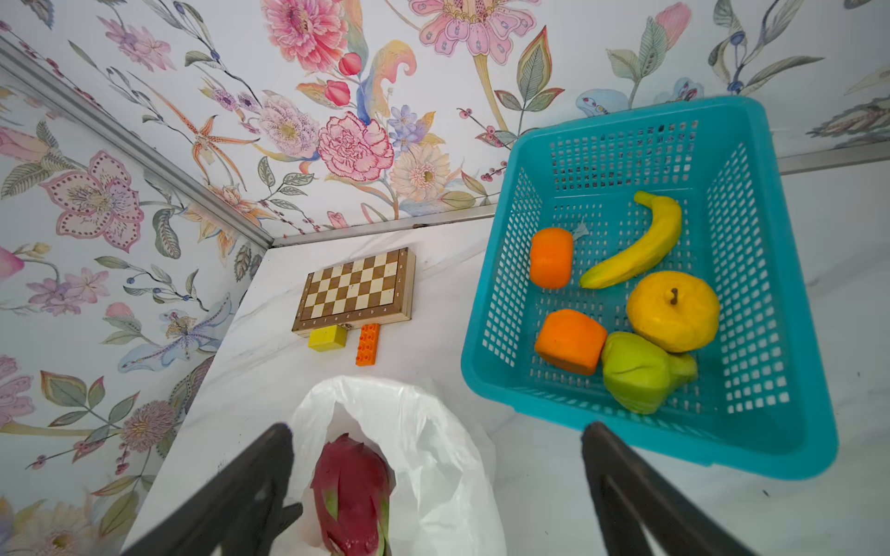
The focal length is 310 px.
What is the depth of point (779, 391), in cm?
23.2
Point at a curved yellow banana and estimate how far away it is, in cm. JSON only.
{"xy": [653, 246], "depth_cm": 36.7}
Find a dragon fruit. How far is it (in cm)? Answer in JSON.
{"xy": [350, 481], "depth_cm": 35.2}
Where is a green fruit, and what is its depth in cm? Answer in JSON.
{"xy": [644, 373], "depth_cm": 28.5}
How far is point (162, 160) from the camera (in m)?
0.673
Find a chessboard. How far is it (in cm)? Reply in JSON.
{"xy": [359, 292], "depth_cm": 55.8}
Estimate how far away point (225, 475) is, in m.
0.072
